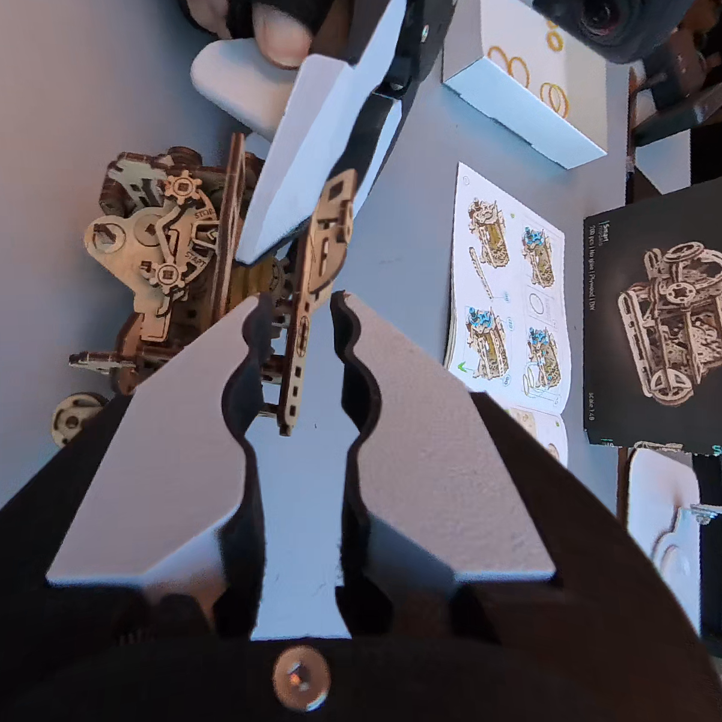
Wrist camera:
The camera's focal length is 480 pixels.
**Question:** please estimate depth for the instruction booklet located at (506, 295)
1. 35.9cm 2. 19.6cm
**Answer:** 1

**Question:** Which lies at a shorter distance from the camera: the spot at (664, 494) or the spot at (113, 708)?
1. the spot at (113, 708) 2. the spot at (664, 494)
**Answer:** 1

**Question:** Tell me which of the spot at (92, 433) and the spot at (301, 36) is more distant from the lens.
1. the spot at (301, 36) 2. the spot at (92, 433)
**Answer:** 1

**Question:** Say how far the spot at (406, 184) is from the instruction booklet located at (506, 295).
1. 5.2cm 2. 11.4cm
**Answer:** 2

